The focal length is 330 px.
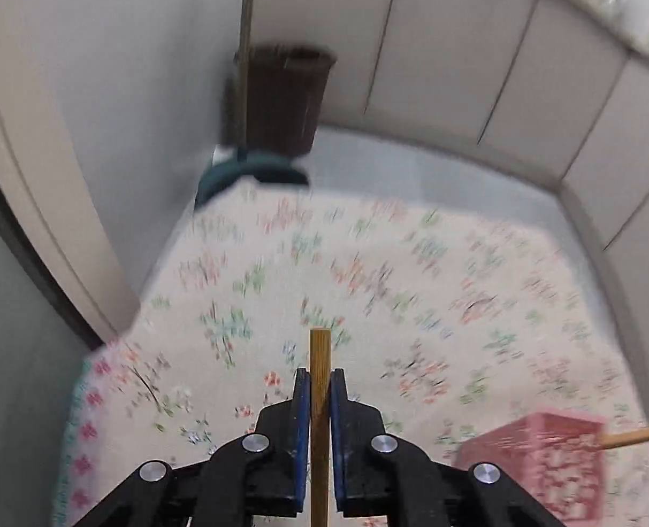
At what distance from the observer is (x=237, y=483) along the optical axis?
0.189 ft

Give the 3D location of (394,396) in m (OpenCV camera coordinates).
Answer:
(0.060, 0.112, 0.259)

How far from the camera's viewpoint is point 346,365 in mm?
273

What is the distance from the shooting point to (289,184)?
0.77 metres

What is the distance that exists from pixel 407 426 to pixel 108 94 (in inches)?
20.55

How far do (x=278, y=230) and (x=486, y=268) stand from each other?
252mm

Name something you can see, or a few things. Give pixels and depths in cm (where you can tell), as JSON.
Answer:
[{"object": "pink perforated holder", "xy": [537, 462]}, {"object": "floral tablecloth", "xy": [376, 281], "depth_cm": 33.1}, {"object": "wooden chopstick", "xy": [320, 355], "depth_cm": 10.7}]

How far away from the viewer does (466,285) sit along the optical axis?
1.141ft

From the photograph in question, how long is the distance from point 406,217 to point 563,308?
9.66 inches

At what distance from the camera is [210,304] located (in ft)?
0.96

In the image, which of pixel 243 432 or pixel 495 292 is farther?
pixel 495 292

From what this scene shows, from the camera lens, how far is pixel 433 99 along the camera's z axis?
96.6 centimetres

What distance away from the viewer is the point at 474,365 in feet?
0.93

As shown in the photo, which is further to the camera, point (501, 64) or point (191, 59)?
point (501, 64)

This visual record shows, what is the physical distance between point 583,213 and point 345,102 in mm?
937

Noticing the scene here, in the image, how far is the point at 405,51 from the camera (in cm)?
84.8

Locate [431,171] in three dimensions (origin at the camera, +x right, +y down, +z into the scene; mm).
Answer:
(350, -308, 1023)

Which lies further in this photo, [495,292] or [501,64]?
[501,64]
